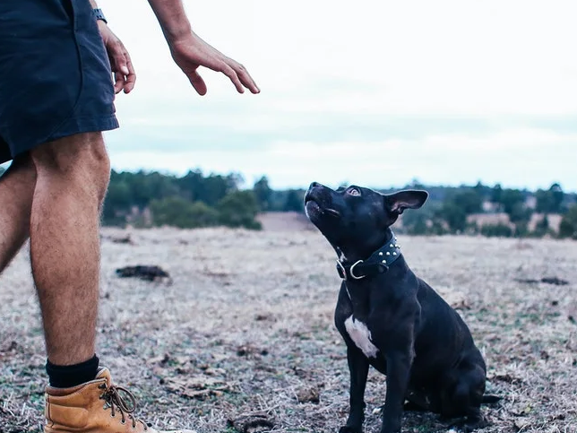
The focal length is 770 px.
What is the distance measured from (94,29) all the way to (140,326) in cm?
317

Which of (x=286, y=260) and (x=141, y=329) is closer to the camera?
(x=141, y=329)

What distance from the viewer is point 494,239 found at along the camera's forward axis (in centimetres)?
1435

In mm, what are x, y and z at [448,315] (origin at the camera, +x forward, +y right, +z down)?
(3544, 754, 465)

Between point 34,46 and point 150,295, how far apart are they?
456cm

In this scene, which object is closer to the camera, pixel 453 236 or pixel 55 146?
pixel 55 146

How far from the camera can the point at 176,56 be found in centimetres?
278

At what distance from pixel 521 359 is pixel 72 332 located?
2857mm

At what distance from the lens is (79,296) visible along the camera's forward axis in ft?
8.24

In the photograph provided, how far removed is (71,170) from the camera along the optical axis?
8.18 ft

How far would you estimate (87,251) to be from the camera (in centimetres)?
253

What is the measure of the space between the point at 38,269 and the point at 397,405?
1542mm

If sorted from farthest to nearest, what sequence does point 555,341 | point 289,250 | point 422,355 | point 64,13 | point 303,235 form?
point 303,235, point 289,250, point 555,341, point 422,355, point 64,13

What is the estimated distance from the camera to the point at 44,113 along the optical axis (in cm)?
230

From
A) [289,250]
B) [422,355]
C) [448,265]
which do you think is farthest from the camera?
[289,250]

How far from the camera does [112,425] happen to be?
264 centimetres

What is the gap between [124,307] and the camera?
6.01 m

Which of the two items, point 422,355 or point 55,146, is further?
point 422,355

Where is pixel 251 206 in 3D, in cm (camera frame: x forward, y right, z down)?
(3764, -176, -46)

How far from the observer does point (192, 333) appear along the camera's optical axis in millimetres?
5165

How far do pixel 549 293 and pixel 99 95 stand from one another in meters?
5.04

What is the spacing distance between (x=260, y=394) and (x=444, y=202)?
26923mm

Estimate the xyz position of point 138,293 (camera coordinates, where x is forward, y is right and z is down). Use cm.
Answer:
(676, -128, 67)
